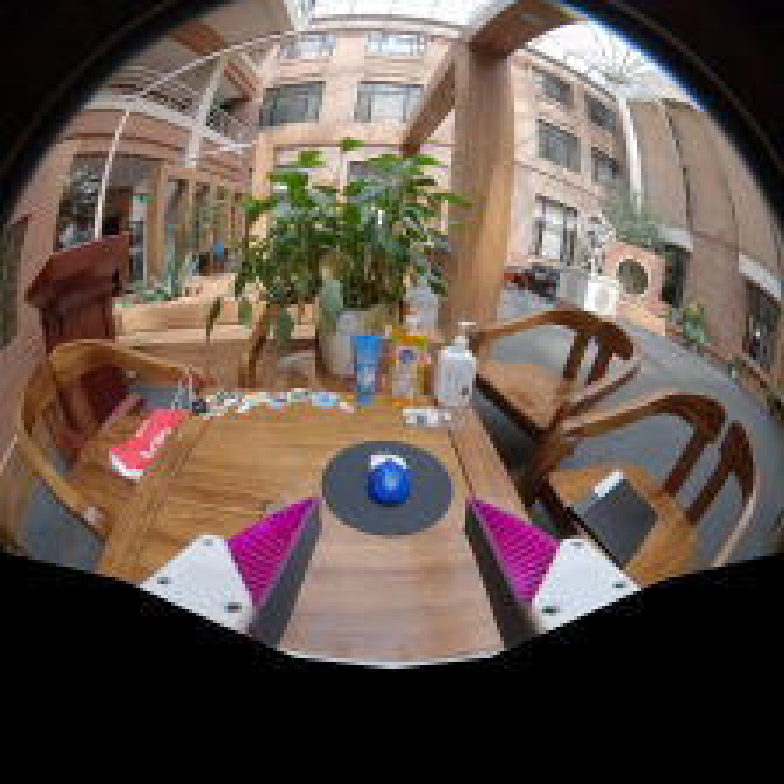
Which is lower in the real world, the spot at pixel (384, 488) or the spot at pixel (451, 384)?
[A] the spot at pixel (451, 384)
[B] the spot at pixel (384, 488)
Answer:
B
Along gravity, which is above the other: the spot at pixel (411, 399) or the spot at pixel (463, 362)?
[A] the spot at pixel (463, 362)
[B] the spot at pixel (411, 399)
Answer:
A
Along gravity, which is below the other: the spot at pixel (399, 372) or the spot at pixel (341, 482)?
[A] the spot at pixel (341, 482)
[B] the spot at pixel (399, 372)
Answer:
A
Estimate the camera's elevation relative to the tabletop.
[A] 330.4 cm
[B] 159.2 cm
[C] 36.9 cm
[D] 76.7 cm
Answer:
C
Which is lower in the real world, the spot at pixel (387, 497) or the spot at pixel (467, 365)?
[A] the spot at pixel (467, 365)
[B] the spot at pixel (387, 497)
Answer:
B
